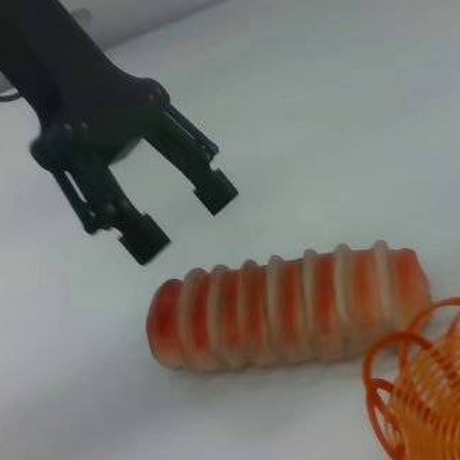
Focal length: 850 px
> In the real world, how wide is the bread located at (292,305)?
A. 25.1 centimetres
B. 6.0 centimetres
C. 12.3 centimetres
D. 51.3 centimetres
B
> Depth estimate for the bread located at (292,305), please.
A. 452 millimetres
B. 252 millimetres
A
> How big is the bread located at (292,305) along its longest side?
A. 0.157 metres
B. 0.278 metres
A
